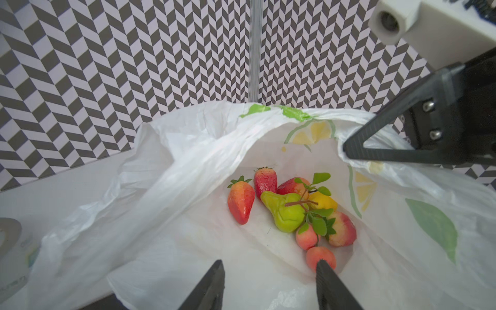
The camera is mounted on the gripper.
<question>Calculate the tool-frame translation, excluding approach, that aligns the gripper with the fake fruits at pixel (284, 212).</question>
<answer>right by 3.7 cm / down by 11.4 cm</answer>
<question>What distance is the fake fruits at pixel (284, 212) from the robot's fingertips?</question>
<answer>21.5 cm</answer>
